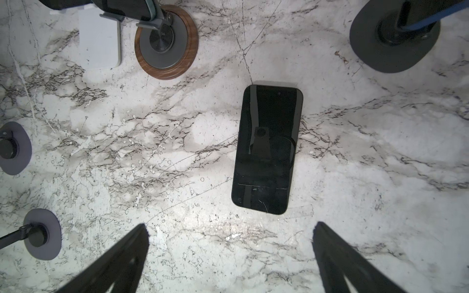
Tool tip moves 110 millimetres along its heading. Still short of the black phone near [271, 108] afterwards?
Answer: yes
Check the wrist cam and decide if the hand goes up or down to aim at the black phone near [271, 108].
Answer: up
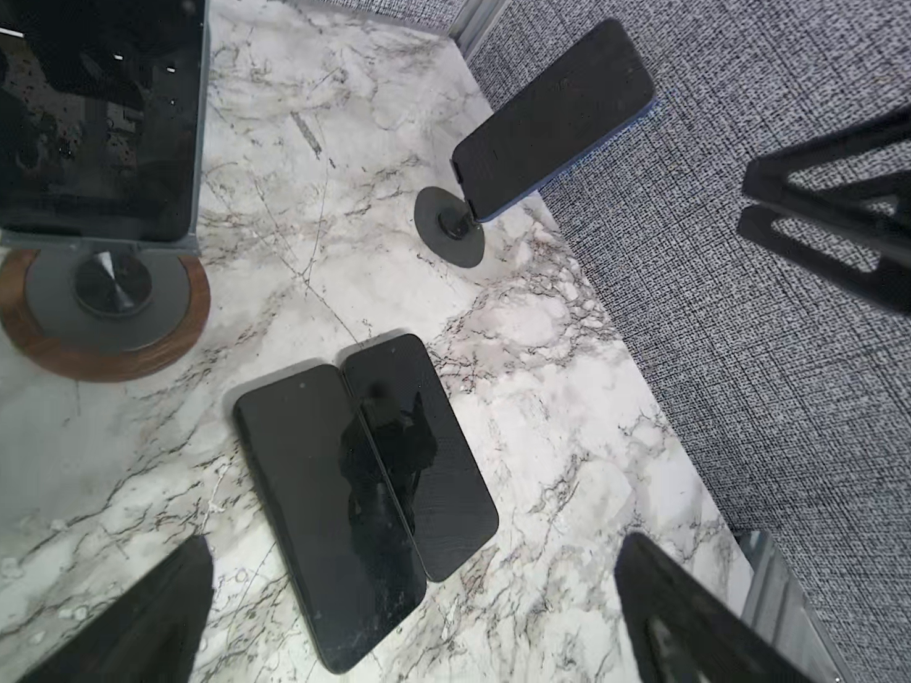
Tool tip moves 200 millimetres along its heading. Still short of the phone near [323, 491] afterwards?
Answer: no
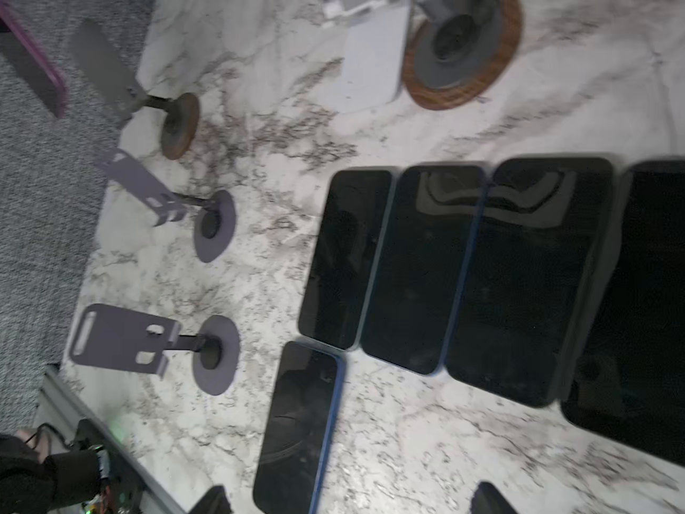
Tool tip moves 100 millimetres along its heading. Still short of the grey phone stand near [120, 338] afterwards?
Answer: yes
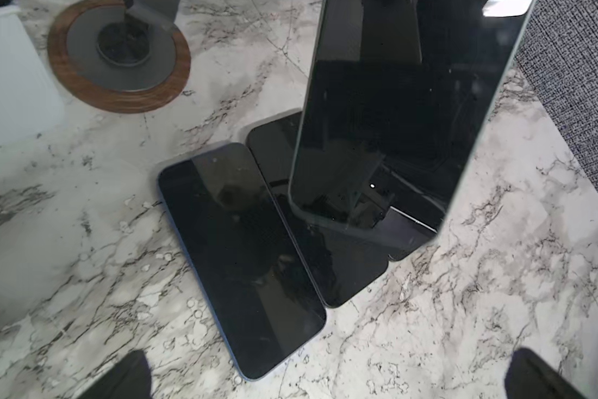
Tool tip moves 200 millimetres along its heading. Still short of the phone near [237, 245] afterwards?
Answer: no
